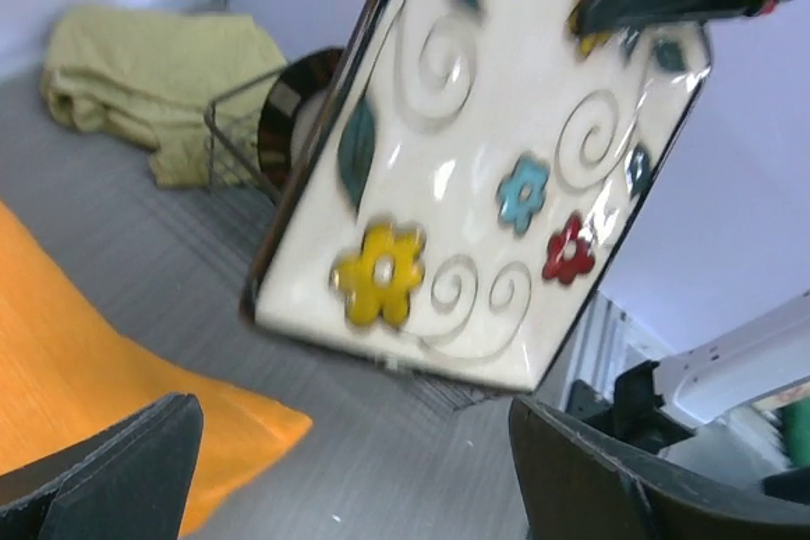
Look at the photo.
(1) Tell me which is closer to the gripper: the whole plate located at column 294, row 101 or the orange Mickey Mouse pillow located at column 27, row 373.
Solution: orange Mickey Mouse pillow
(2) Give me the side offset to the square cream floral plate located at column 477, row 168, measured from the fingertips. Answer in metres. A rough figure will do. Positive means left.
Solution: -0.05
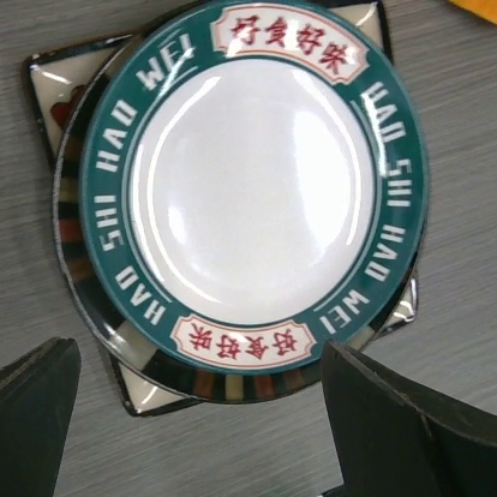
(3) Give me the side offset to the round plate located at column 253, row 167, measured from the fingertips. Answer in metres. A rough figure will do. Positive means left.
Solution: -0.03
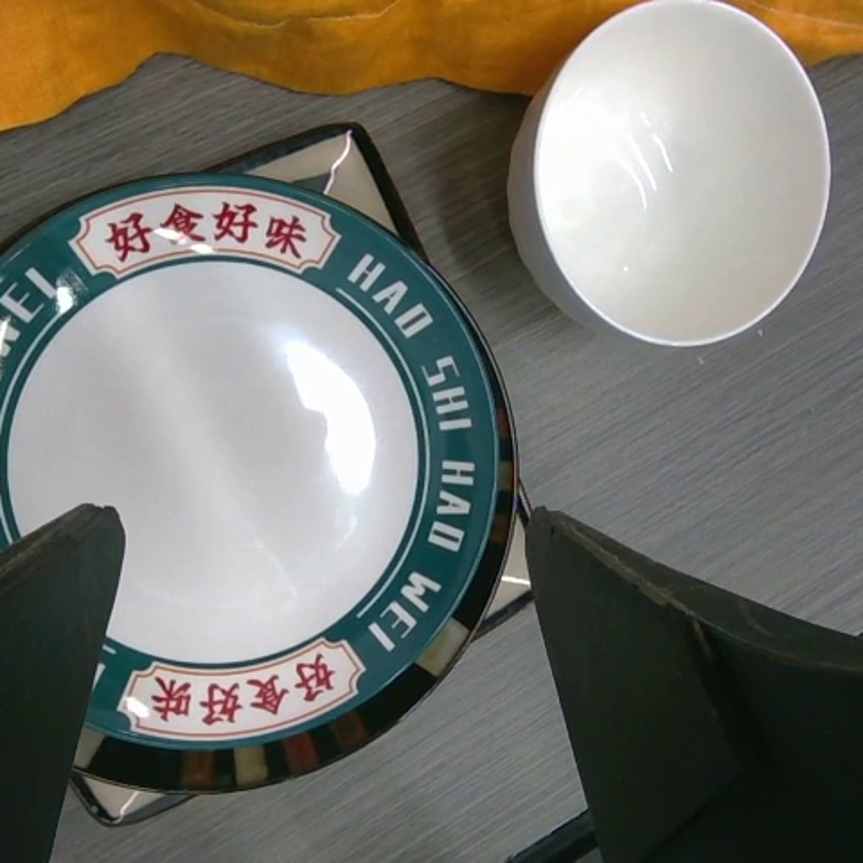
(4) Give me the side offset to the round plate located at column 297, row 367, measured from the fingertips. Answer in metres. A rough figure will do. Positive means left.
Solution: +0.01
